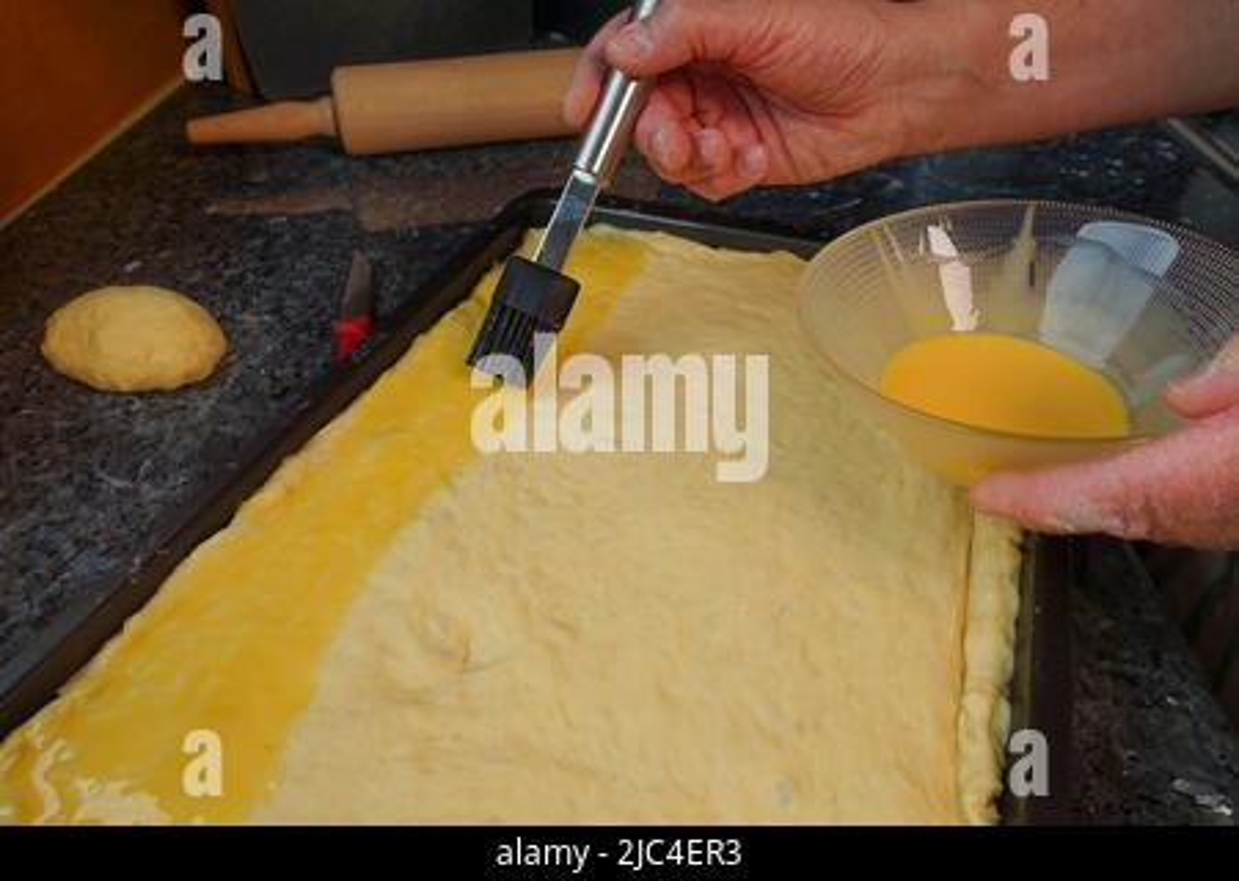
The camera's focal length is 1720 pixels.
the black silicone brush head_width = 4 centimeters
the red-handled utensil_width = 2 centimeters
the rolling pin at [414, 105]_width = 6 centimeters
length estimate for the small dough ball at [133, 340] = 10 centimeters
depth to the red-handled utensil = 101 centimeters
